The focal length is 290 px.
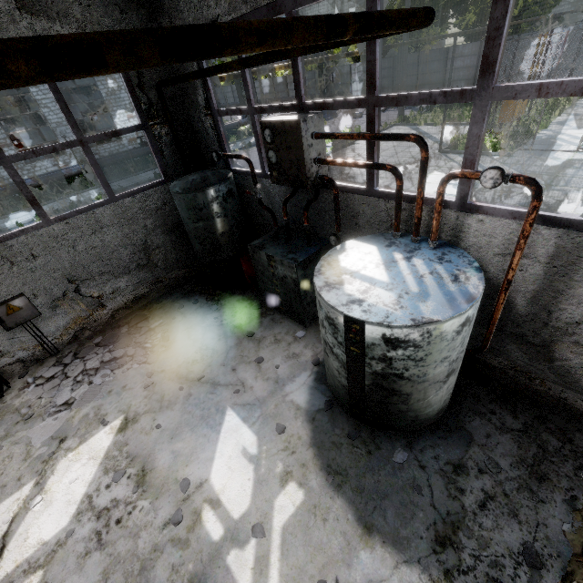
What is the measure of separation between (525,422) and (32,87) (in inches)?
1263

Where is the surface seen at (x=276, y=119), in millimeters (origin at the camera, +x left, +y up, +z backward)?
(233, 2665, -4523)

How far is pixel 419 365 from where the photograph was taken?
10.8ft

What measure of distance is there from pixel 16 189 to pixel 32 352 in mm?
19211

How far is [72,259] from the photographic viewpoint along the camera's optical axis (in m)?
6.34

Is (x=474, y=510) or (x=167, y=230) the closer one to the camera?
(x=474, y=510)

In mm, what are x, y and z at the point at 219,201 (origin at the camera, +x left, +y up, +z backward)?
(1577, 1954, -6348)

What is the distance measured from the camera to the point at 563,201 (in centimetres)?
880

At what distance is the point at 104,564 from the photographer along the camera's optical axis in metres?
3.52

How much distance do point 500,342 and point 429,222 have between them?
2.03m

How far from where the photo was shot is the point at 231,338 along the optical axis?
20.5 feet

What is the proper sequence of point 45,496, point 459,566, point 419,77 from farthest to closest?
point 419,77 > point 45,496 > point 459,566

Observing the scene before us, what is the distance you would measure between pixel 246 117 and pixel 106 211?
2669cm

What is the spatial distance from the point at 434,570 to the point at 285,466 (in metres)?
1.93

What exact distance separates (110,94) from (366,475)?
31.7 meters

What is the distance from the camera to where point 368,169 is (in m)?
4.33

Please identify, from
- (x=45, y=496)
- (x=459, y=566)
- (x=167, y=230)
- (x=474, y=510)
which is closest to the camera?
(x=459, y=566)

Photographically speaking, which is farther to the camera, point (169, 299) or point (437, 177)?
point (437, 177)

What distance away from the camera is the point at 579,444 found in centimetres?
374

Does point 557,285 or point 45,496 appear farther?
point 45,496

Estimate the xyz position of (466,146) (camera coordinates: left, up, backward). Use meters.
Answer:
(-1.98, 1.64, -3.29)

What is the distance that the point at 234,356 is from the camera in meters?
5.82

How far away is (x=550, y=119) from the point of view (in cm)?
1466
